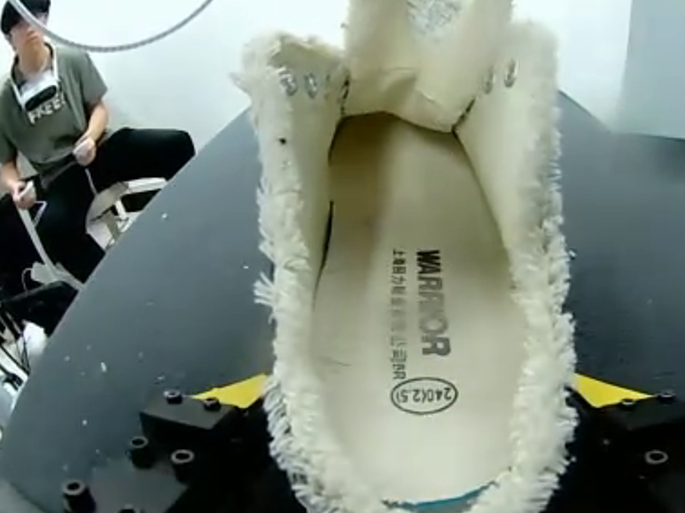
Compute the depth of point (582, 260) in camera coordinates. [millimetres] Answer: 153 millimetres.
Which is further into the scene, point (336, 377) or point (241, 292)? Answer: Point (241, 292).
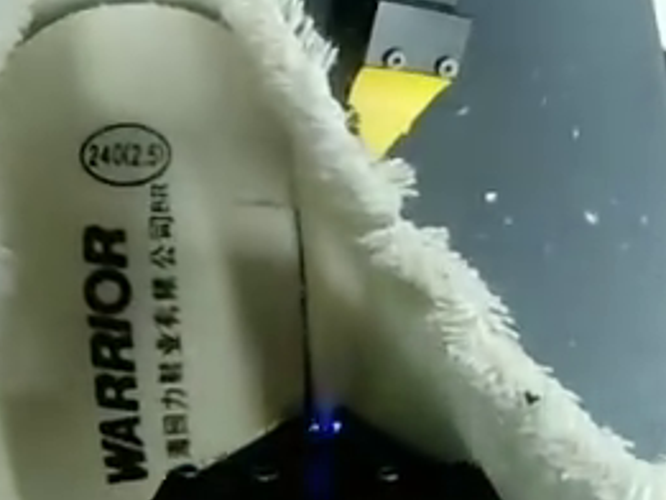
Compute the depth of the printed insole at (133, 343) in camera coordinates. [millimetres] Answer: 96 millimetres.
Which is further into the scene, point (542, 14) or point (85, 110)? Answer: Point (542, 14).
